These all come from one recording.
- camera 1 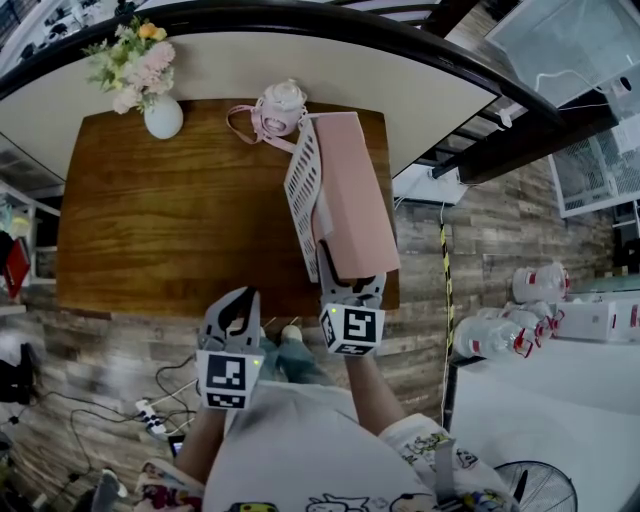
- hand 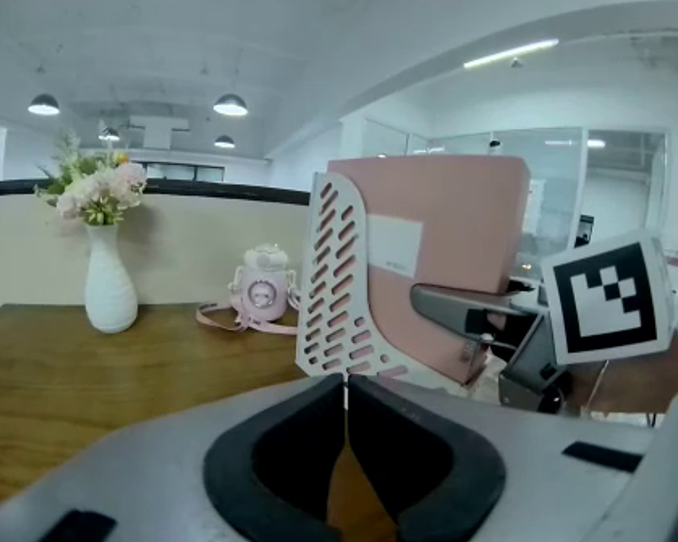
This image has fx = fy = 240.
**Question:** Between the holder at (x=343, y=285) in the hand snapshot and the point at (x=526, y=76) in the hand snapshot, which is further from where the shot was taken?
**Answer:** That's the point at (x=526, y=76) in the hand snapshot.

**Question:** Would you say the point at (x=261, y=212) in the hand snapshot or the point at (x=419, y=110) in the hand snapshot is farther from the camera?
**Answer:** The point at (x=419, y=110) in the hand snapshot.

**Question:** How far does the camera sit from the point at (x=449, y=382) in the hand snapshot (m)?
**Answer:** Around 0.20 m.

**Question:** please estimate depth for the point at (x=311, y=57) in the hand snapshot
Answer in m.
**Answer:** I'd say 2.87 m.

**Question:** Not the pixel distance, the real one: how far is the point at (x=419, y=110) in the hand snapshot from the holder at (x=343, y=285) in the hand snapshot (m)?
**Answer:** I'd say 4.37 m.

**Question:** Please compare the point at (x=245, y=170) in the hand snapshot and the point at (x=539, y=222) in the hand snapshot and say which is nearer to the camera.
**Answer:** The nearer one is the point at (x=539, y=222) in the hand snapshot.

